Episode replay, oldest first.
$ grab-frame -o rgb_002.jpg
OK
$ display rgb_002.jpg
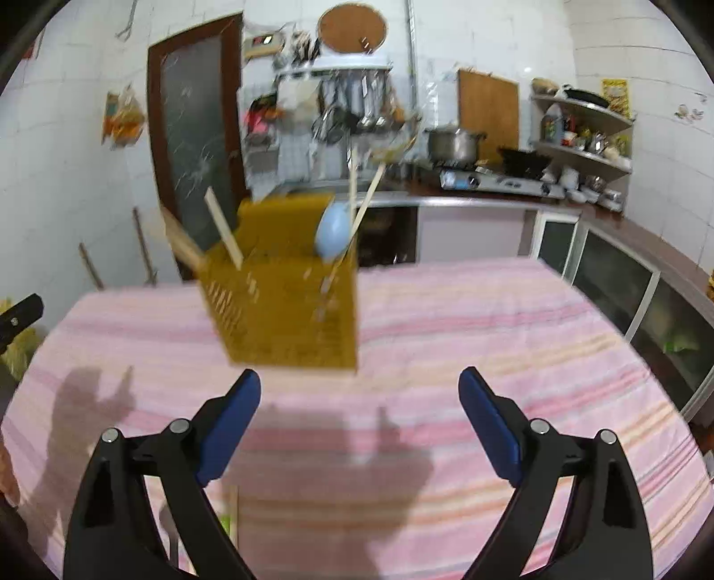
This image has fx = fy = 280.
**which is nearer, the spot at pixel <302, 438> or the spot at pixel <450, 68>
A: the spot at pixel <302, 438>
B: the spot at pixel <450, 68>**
A

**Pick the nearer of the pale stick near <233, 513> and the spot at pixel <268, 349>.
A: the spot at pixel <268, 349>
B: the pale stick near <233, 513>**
B

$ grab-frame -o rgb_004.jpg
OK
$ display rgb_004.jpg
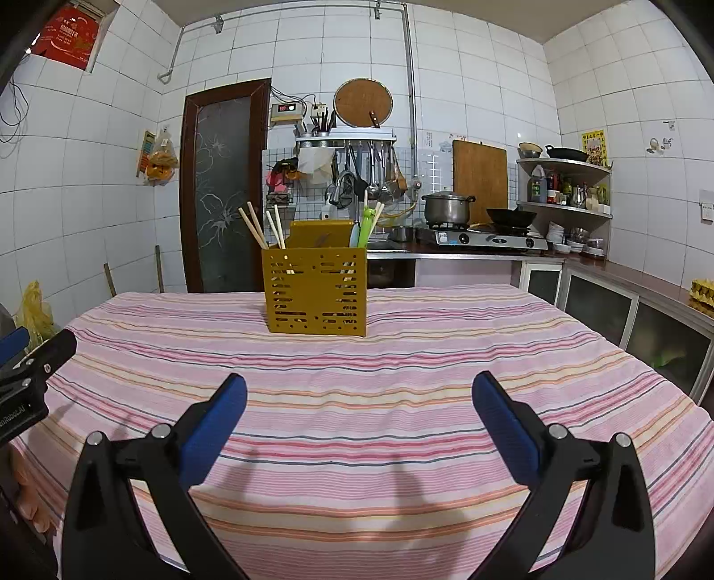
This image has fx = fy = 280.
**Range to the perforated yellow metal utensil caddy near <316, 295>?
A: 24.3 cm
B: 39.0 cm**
B

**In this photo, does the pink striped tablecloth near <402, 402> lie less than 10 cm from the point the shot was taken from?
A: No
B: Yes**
A

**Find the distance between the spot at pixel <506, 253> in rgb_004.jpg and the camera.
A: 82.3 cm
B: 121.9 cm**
B

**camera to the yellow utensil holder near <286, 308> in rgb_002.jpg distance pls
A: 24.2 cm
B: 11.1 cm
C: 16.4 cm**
A

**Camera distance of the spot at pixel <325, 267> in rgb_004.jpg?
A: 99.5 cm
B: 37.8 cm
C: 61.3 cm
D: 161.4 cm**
B

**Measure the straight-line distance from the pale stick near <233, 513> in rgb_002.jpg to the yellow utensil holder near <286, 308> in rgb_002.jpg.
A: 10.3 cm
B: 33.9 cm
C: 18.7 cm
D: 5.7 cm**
C

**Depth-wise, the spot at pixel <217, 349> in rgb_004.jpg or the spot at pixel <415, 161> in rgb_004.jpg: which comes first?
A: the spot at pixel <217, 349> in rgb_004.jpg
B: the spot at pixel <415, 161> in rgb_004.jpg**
A

